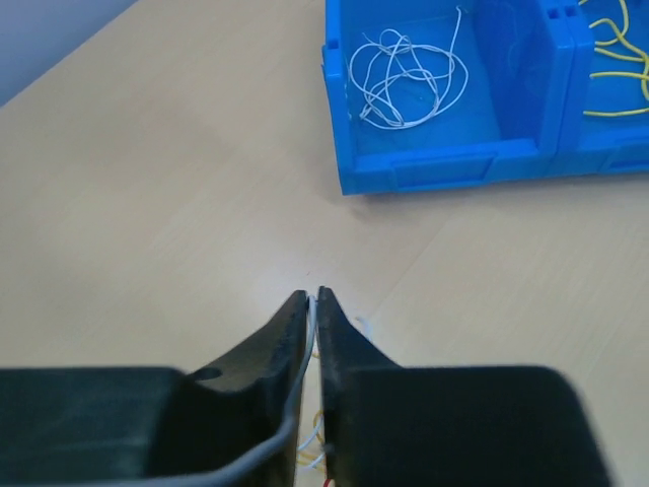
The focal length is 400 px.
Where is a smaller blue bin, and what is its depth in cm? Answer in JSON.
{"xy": [521, 85], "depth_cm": 29.2}
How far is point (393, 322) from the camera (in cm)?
29.5
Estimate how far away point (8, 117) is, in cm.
46.8
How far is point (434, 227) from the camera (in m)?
0.322
